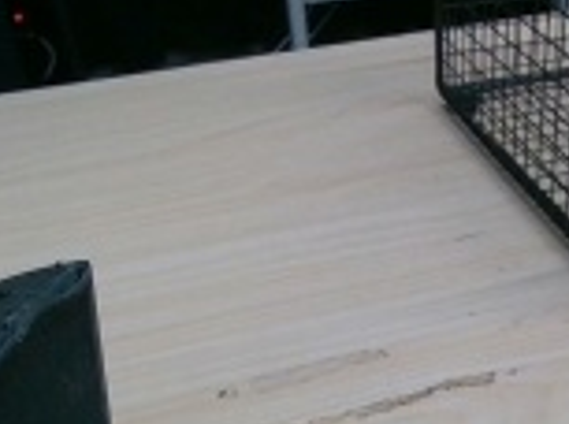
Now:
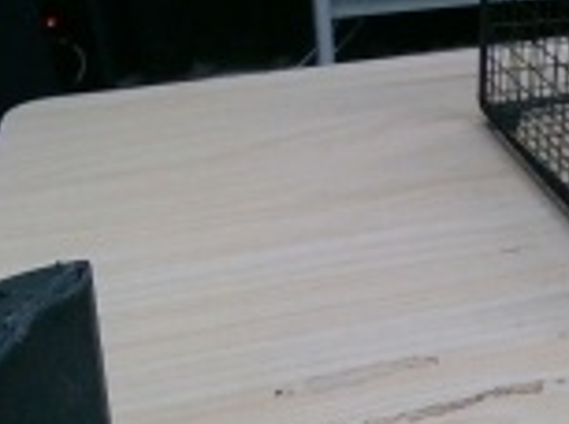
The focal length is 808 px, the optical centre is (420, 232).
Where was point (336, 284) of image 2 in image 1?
[286, 278]
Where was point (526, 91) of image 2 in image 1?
[480, 73]
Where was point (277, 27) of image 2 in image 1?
[248, 15]
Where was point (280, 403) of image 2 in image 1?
[224, 404]
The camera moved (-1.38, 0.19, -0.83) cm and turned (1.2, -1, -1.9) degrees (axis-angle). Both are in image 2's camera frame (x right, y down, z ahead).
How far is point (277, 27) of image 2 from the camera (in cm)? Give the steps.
Same point in image 1: (248, 15)
Lens distortion: small
Without the rotation = (248, 15) rotated by (-1.2, 1, 1.9) degrees = (271, 28)
Disparity in x = 271 - 277 = -6 px, too small to triangulate
Estimated depth ≈ 245.5 cm
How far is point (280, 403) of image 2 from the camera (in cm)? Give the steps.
Same point in image 1: (224, 404)
Lens distortion: small
Without the rotation = (224, 404) rotated by (-1.2, 1, 1.9) degrees = (232, 415)
Disparity in x = 232 - 280 = -48 px
Pixels from centre = 232 - 420 = -188 px
Depth = (focal length × move right - pixels from centre × move ahead) / disparity = (808 × (-1.38) - (-188) × (-0.83)) / (-48) = (-1115.04 - 156.04) / (-48) = -1271.08 / (-48) = 26.5 cm
